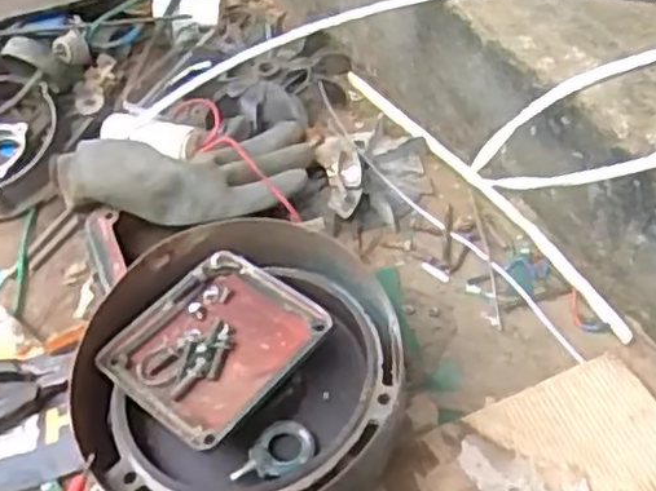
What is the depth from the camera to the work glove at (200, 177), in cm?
61.6
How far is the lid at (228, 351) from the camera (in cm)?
51.1
